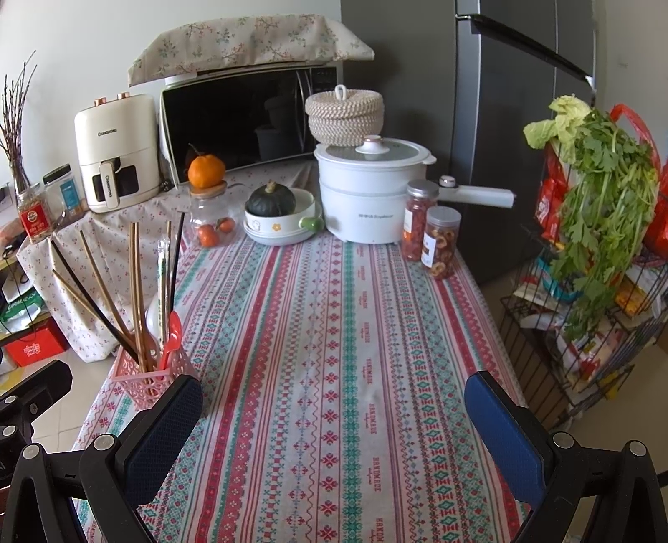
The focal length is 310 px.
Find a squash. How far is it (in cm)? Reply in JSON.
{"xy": [272, 200], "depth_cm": 60.8}
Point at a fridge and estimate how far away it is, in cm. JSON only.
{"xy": [460, 72], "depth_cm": 56.1}
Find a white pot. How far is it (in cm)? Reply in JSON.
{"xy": [365, 180], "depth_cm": 53.4}
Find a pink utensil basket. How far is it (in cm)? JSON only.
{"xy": [147, 387], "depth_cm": 27.5}
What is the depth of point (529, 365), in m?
0.538
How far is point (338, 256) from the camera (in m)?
0.608
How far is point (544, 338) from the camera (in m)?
0.509
